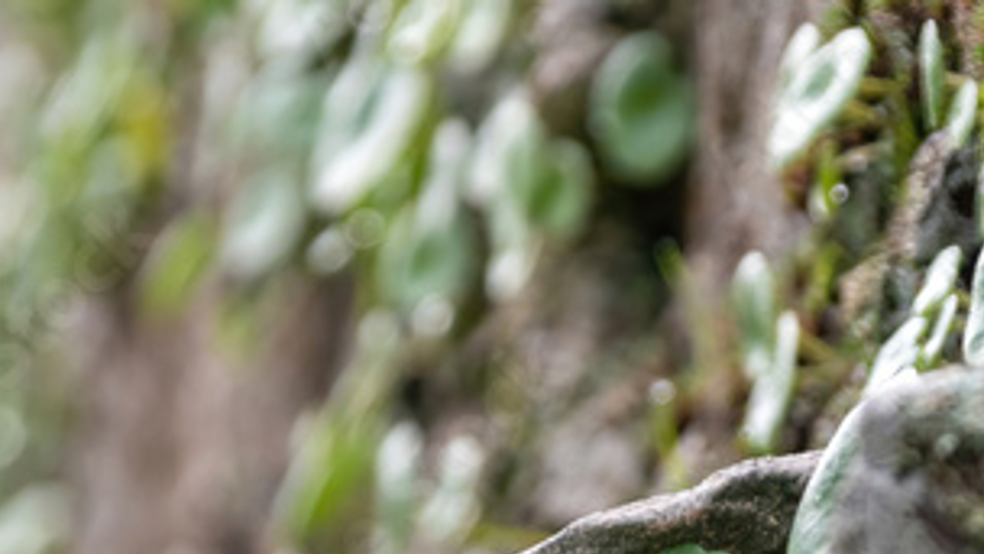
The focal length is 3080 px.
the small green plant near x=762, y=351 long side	5 cm
